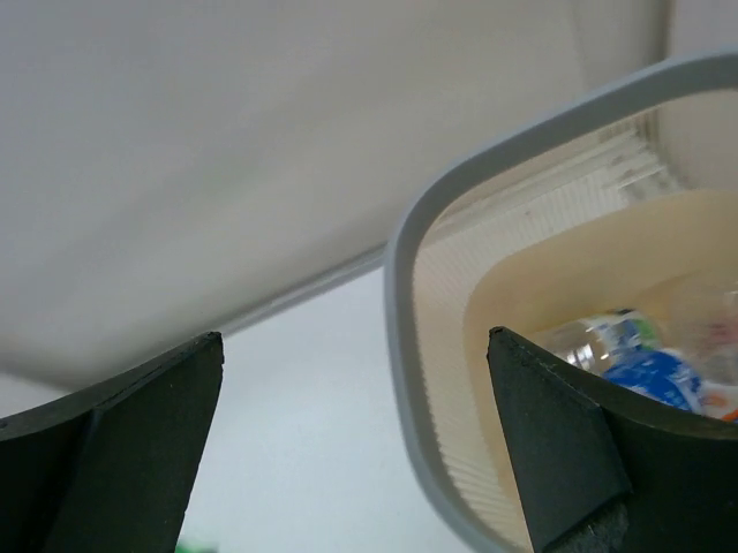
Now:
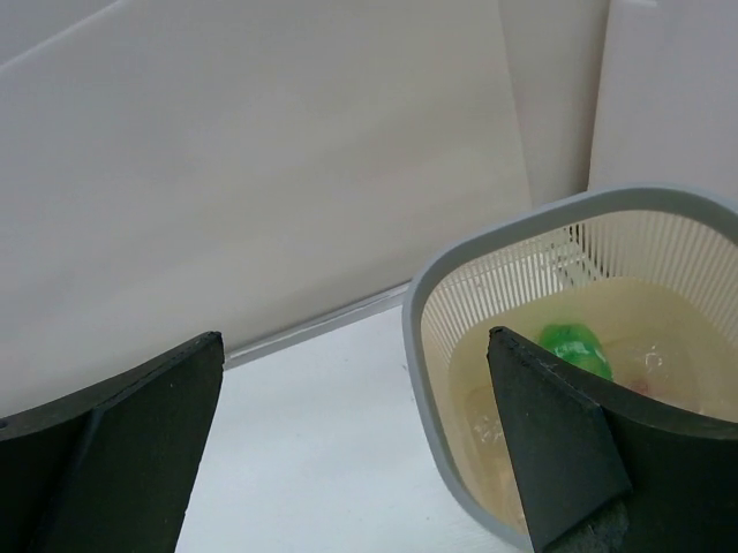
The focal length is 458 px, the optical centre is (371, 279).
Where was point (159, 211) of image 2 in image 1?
[168, 161]
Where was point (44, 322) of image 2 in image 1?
[91, 281]
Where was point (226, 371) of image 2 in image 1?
[267, 320]
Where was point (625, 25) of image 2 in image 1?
out of view
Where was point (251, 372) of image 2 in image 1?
[290, 321]
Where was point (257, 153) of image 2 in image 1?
[255, 84]
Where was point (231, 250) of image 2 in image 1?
[250, 196]
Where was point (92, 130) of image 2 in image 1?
[79, 80]
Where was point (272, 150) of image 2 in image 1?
[270, 78]
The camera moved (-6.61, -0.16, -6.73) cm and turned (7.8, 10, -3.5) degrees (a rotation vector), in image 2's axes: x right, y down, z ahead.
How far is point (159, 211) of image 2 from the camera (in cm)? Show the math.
In image 1: (168, 161)
Lens distortion: small
Corrected for the turn = (168, 161) rotated by (-7.8, -10, 3.5) degrees = (78, 202)
Disparity in x = 78 - 159 = -81 px
Pixels from centre = 78 - 371 = -293 px
Depth = (focal length * move right - pixels from centre * move ahead) / disparity = (458 * (-6.61) - (-293) * (-6.73)) / (-81) = (-3027.38 - 1971.89) / (-81) = -4999.27 / (-81) = 61.7 cm
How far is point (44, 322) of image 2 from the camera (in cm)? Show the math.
In image 1: (91, 281)
Lens distortion: small
Corrected for the turn = (91, 281) rotated by (-7.8, -10, 3.5) degrees = (-38, 326)
Disparity in x = -38 - 44 = -82 px
Pixels from centre = -38 - 371 = -409 px
Depth = (focal length * move right - pixels from centre * move ahead) / disparity = (458 * (-6.61) - (-409) * (-6.73)) / (-82) = (-3027.38 - 2752.57) / (-82) = -5779.95 / (-82) = 70.5 cm
